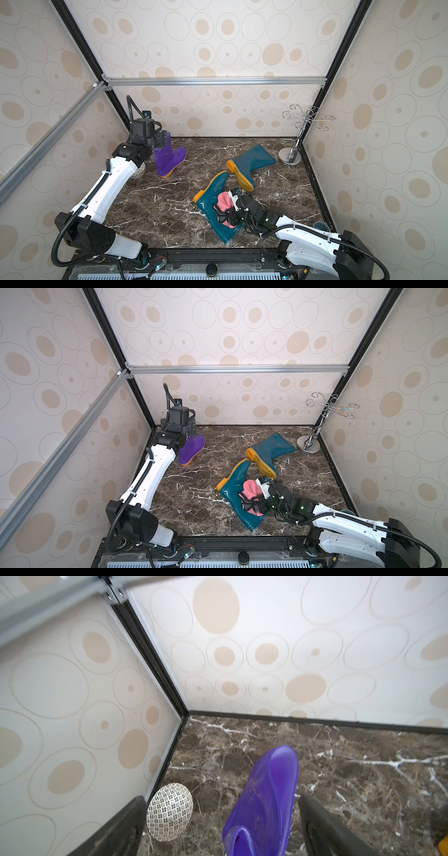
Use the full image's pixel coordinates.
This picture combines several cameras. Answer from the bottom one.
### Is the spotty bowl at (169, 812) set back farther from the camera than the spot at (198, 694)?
No

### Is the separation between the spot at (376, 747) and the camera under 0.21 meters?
No

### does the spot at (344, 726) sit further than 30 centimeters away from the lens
Yes

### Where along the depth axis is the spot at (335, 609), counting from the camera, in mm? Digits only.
297

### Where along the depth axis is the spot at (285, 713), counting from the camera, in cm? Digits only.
54.5

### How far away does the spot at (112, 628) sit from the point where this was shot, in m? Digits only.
0.367

